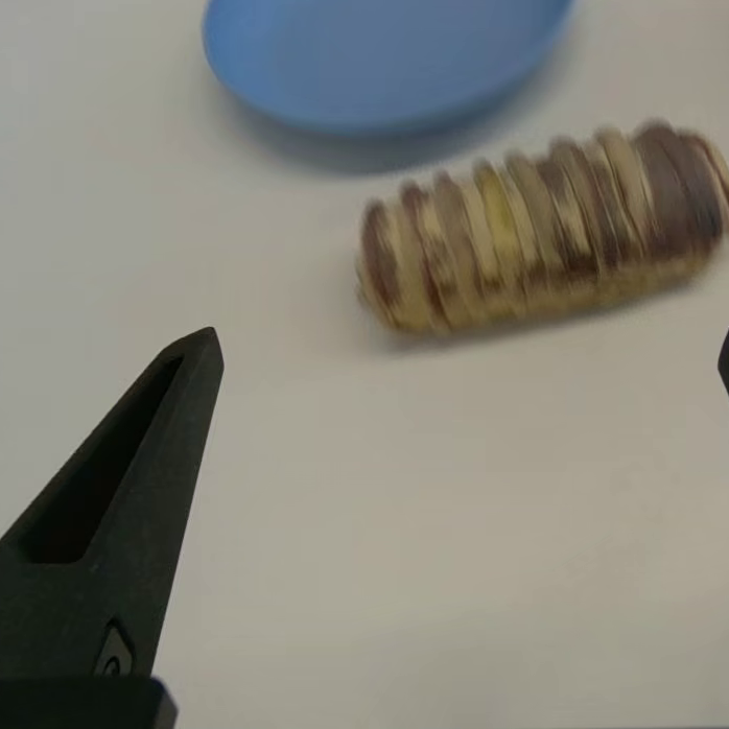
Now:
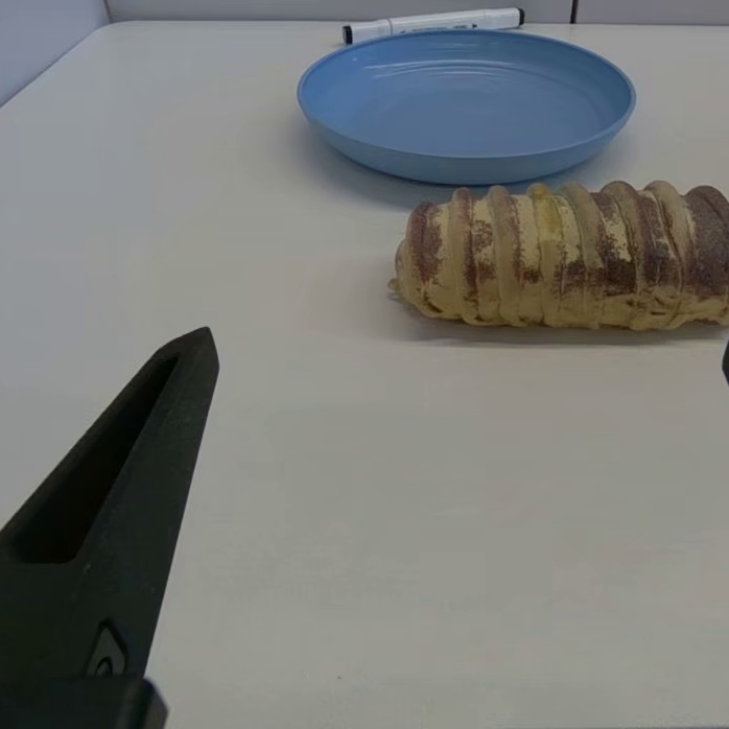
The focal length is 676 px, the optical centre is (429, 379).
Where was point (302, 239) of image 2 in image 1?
[258, 244]
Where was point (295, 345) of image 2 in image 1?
[283, 387]
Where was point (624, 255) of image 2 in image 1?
[582, 244]
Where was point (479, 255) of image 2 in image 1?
[438, 275]
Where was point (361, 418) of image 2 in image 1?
[363, 462]
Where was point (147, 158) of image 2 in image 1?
[72, 159]
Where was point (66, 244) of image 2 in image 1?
[33, 303]
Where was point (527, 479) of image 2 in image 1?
[522, 501]
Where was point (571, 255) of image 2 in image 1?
[530, 258]
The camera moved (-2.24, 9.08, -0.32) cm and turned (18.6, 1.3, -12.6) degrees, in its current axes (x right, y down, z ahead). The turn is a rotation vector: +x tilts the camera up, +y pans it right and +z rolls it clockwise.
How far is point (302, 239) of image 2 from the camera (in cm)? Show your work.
In image 1: (258, 244)
Lens distortion: small
Corrected for the turn = (258, 244) rotated by (-18.6, -1.3, 12.6) degrees = (254, 428)
Shift in y = 428 − 239 = 189 px
Pixels from centre = 428 − 379 = 49 px
Depth = (focal length × move down − pixels from centre × move ahead) / shift = (676 × 9.08 − 49 × (-0.32)) / 189 = (6138.08 − (-15.68)) / 189 = 6153.76 / 189 = 32.6 cm
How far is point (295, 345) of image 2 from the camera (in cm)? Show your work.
In image 1: (283, 387)
Lens distortion: small
Corrected for the turn = (283, 387) rotated by (-18.6, -1.3, 12.6) degrees = (236, 577)
Shift in y = 577 − 345 = 232 px
Pixels from centre = 577 − 379 = 198 px
Depth = (focal length × move down − pixels from centre × move ahead) / shift = (676 × 9.08 − 198 × (-0.32)) / 232 = (6138.08 − (-63.36)) / 232 = 6201.44 / 232 = 26.7 cm
